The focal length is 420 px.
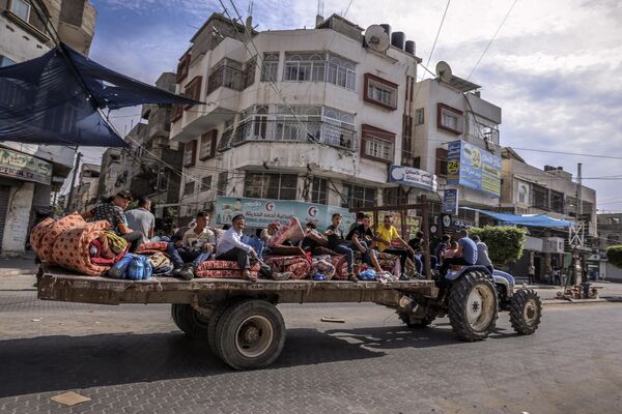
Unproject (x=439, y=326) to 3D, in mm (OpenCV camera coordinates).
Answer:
(2976, 2783, 9812)

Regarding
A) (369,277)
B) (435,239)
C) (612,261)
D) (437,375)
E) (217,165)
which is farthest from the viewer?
(612,261)

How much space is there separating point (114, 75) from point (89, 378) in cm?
698

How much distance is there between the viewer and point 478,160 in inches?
1172

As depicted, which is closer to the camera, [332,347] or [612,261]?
[332,347]

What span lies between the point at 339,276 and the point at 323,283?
533 millimetres

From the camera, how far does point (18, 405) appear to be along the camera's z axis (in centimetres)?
388

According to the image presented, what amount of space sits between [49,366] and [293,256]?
132 inches

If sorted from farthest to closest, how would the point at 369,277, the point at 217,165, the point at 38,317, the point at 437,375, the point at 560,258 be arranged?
the point at 560,258
the point at 217,165
the point at 38,317
the point at 369,277
the point at 437,375

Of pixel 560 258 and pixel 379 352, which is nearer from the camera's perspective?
pixel 379 352

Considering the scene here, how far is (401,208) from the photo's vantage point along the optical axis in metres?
7.97

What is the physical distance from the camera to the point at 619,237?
66.4 meters

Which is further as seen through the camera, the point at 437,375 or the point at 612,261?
the point at 612,261

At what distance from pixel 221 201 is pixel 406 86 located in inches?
569

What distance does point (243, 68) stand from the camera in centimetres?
2492

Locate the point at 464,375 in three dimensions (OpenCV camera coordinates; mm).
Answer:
(2098, 2296, 5754)

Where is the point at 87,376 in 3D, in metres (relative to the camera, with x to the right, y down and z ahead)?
(-2.54, 1.93, 4.80)

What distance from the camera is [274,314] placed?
5605mm

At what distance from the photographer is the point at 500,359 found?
22.1 ft

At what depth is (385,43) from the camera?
2525cm

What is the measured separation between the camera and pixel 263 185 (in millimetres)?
22859

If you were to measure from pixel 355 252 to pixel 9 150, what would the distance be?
17.1 meters

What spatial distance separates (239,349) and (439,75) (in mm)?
29375
